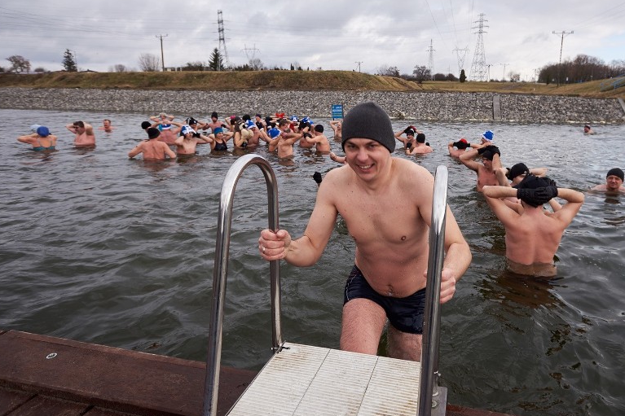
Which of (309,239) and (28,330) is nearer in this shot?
(309,239)

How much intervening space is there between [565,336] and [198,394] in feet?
12.4

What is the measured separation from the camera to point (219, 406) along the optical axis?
2.34 m

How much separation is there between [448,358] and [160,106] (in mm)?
42766

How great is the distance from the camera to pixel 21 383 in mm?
2586

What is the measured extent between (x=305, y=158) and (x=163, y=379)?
40.7 feet

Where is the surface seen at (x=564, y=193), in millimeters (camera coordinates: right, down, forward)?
(2928, -171, 4811)

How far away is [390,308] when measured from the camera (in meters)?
3.21

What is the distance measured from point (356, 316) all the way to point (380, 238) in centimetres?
60

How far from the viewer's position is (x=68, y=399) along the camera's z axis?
8.26 feet

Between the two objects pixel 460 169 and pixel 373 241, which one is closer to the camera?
pixel 373 241

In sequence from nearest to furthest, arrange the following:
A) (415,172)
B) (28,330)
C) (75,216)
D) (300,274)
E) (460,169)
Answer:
(415,172)
(28,330)
(300,274)
(75,216)
(460,169)

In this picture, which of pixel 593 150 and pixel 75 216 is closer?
pixel 75 216

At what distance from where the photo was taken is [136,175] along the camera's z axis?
462 inches

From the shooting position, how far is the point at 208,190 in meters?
10.1

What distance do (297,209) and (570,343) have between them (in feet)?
18.3

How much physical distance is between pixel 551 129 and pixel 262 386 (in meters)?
29.2

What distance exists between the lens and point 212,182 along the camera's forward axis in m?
10.9

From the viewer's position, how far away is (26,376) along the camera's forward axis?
2.63m

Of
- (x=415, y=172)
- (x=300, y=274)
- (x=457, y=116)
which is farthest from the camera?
(x=457, y=116)

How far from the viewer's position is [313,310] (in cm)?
503

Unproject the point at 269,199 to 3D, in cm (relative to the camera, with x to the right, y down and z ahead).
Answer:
(-24, -5, 240)

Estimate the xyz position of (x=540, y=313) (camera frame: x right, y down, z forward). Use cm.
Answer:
(257, 119, 470)
